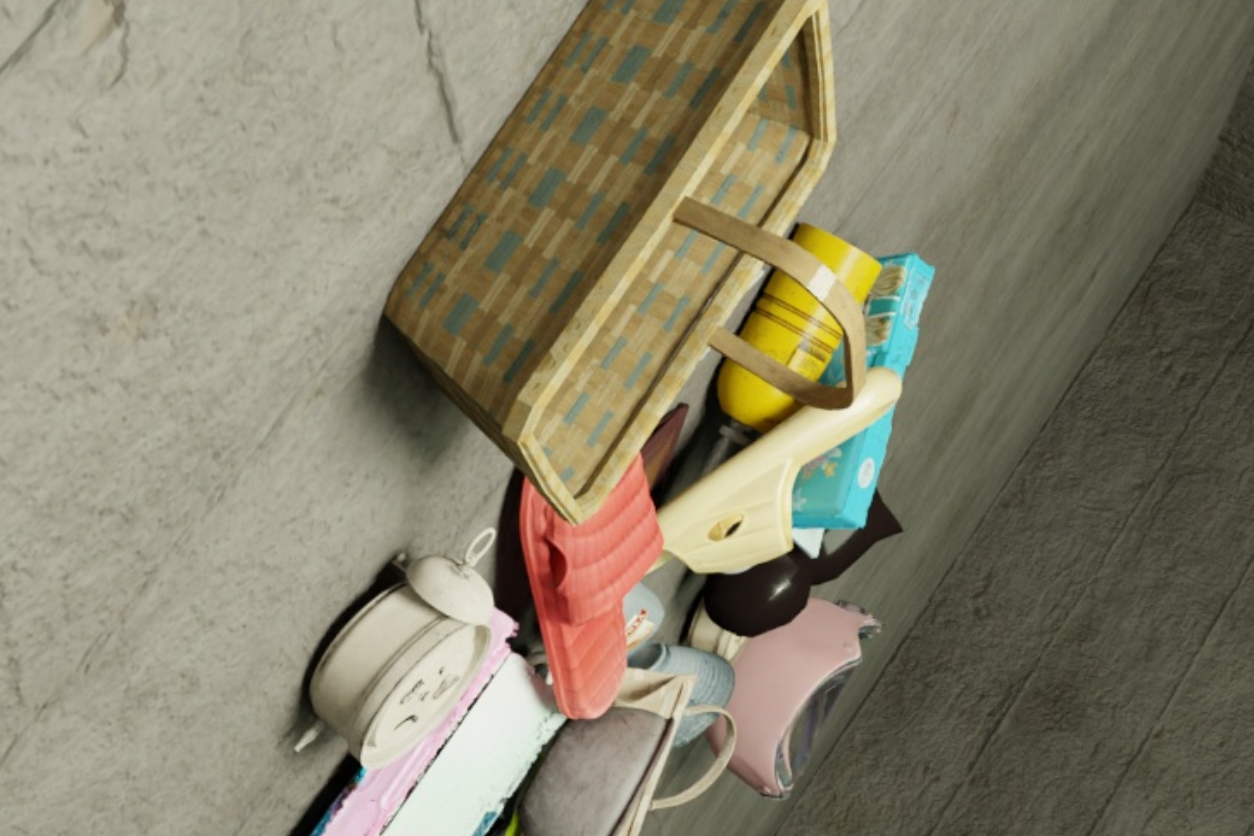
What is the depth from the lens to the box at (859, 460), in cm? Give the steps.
Edges: (897, 255), (817, 556)
Real size parallel to the image plane ≈ 25.6 cm
Apparent size = √((897 − 817)² + (556 − 255)²) = 311 px
Focal length ≈ 1580 px
Depth = focal length × real size / apparent size = 1580 × 25.6 / 311 = 130.1 cm
